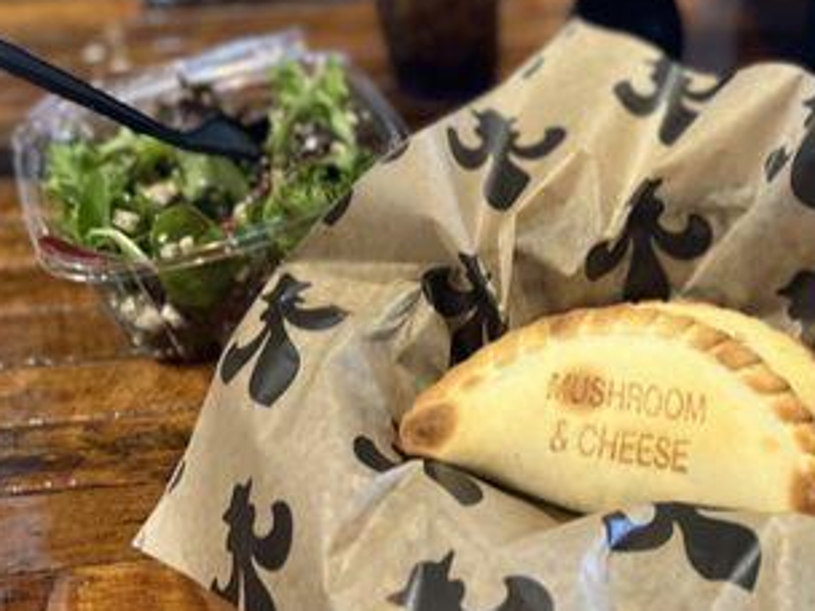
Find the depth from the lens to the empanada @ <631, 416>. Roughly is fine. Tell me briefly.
677 mm, roughly.
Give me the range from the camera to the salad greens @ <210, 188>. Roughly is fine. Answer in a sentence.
I'd say 801 mm.
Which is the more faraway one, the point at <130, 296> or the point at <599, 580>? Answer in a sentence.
The point at <130, 296>, it's more distant.
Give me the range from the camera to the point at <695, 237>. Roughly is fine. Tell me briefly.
758 mm from the camera.
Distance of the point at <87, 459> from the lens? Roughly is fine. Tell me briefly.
Approximately 737 mm.
